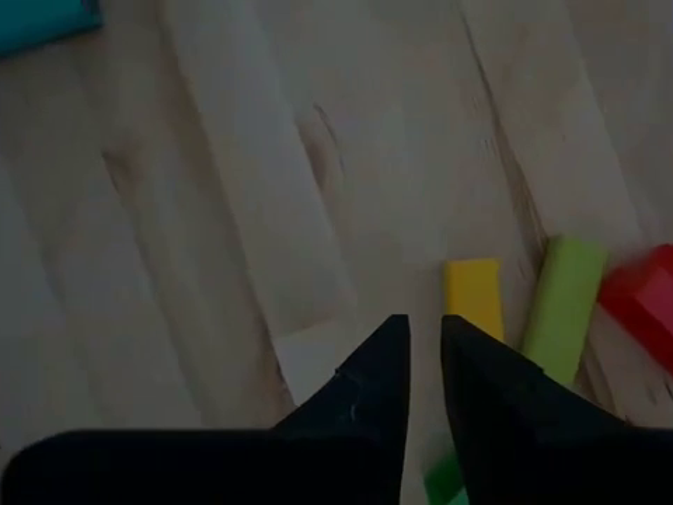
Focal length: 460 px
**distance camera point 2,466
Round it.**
Estimated at 24 cm.

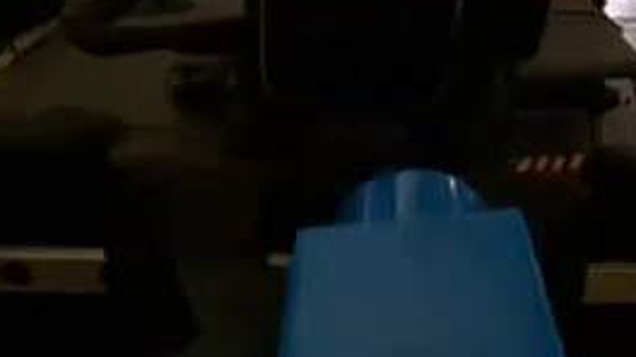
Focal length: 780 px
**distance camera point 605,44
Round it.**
Estimated at 87 cm.

